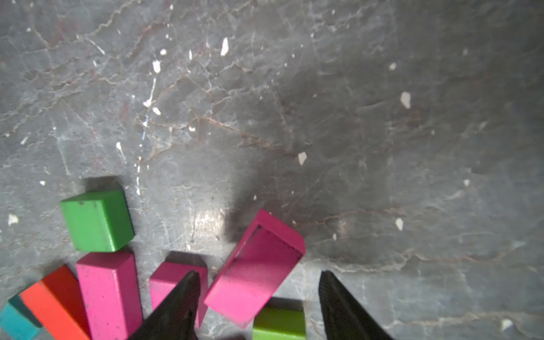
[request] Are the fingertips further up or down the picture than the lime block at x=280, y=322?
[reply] up
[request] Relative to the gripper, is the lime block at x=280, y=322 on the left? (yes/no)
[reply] no
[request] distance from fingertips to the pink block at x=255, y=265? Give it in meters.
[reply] 0.011 meters
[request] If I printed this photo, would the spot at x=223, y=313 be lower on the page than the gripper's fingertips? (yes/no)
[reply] yes
